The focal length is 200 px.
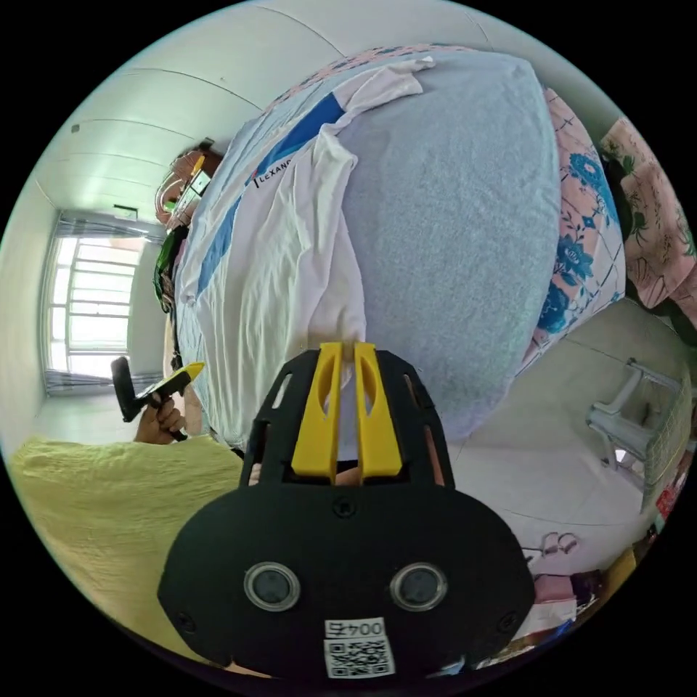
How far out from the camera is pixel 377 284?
213 millimetres

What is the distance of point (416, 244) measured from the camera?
0.617 ft

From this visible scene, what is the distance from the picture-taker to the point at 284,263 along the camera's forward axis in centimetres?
29.2

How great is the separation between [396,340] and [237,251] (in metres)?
0.395

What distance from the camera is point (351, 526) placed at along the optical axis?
0.132ft

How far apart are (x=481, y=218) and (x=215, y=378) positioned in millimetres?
587

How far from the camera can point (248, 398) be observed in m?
0.346

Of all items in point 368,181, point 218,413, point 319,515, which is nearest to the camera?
point 319,515

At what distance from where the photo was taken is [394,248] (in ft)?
0.659

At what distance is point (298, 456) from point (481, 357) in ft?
0.560

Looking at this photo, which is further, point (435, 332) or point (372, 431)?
point (435, 332)

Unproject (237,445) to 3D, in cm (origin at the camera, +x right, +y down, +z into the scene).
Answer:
(-24.8, 20.7, 39.3)

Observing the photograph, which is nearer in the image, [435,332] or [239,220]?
[435,332]

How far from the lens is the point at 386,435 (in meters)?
0.069

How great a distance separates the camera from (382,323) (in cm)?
21.1

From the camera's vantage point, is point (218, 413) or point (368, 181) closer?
point (368, 181)

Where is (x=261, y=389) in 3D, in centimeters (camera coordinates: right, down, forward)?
(-14.5, 6.0, 32.2)

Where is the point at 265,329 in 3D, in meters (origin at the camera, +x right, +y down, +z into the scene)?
(-0.133, -0.040, 0.316)

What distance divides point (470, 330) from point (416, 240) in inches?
4.25

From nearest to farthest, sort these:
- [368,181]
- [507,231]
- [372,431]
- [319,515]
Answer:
1. [319,515]
2. [372,431]
3. [507,231]
4. [368,181]

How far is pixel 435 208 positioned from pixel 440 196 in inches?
0.69

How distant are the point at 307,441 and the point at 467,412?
16.4cm

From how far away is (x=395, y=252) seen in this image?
7.89 inches
